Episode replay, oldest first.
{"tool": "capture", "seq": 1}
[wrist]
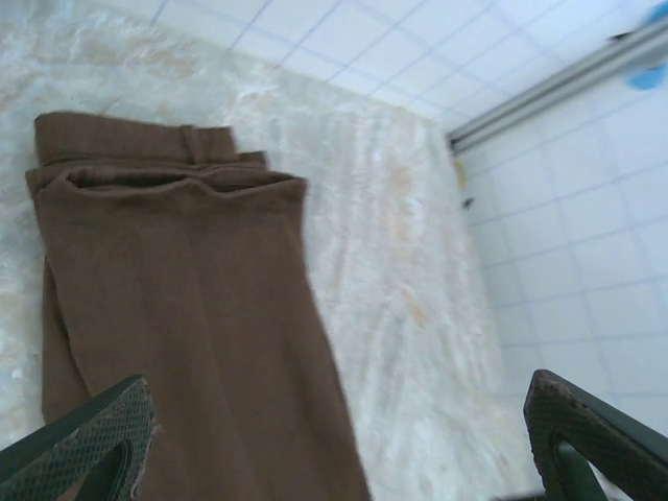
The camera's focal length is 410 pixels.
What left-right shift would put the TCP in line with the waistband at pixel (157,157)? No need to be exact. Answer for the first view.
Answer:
The lateral offset of the waistband at pixel (157,157) from the gripper fingertips is 0.14 metres left.
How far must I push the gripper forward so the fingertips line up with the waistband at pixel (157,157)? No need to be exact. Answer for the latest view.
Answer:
The along-axis distance from the fingertips to the waistband at pixel (157,157) works out to 0.24 metres.
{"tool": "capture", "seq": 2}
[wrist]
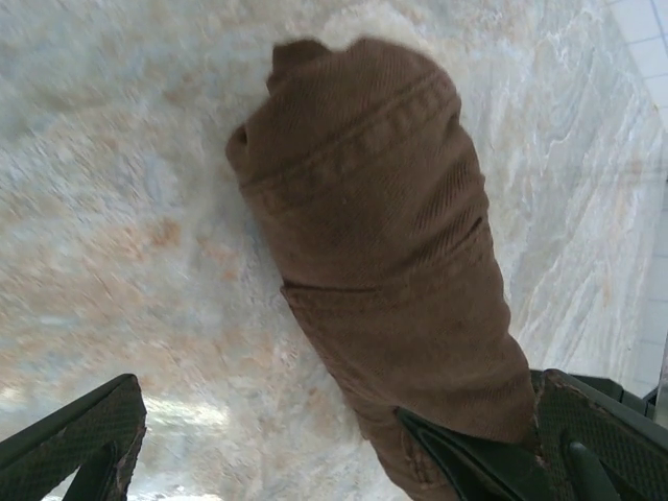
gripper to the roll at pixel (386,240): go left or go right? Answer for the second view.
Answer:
The lateral correction needed for the roll at pixel (386,240) is to the right.
